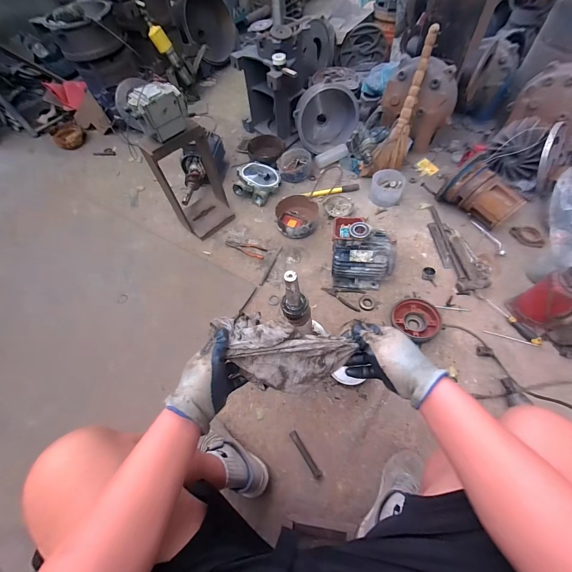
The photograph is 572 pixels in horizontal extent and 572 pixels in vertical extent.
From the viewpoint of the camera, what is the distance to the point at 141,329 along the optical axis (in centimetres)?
113.4

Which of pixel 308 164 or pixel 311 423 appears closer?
pixel 311 423

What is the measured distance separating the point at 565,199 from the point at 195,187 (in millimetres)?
1600

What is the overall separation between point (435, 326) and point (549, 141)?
1024 millimetres

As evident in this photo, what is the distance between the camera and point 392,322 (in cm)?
102.6

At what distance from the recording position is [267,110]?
66.64 inches

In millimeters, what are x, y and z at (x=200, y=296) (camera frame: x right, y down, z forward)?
(-351, 44, 1192)

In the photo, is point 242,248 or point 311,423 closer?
point 311,423

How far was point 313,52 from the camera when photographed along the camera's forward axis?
172.5 cm

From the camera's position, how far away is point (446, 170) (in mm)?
1492

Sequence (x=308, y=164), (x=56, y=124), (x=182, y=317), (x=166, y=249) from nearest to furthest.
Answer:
(x=182, y=317) < (x=166, y=249) < (x=308, y=164) < (x=56, y=124)

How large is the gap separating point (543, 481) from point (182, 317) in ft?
3.568

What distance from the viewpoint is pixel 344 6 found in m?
1.969

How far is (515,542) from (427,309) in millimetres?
837

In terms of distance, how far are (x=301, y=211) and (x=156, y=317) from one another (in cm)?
78.9

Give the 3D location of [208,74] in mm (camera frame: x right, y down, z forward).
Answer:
(-571, -1553, 2129)

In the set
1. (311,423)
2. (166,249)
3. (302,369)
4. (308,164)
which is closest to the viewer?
(302,369)

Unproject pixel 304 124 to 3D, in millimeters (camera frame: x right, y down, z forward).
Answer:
(105, -903, 1615)

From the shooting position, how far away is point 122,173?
5.450 ft

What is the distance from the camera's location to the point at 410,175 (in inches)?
61.13

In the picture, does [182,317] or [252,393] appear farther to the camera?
[182,317]

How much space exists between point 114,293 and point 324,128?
137.6 cm

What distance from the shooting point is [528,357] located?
3.317ft
